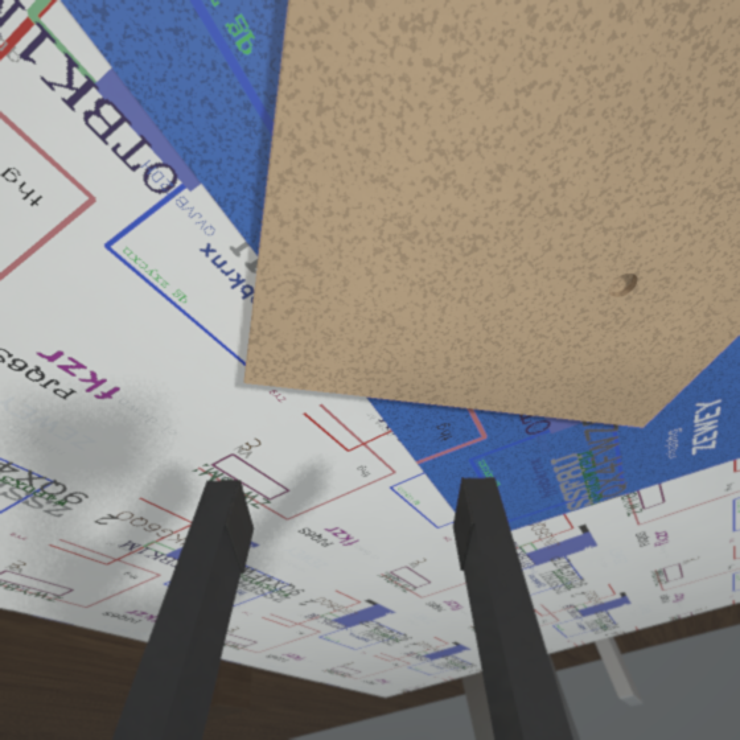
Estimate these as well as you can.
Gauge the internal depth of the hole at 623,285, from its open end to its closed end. 0.003 m
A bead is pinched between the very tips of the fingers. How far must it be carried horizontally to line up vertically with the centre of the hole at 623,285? 0.108 m
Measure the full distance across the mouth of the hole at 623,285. 0.010 m
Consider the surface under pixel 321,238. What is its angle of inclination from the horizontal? 0 degrees
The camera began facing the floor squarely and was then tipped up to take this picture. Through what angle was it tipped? 44 degrees
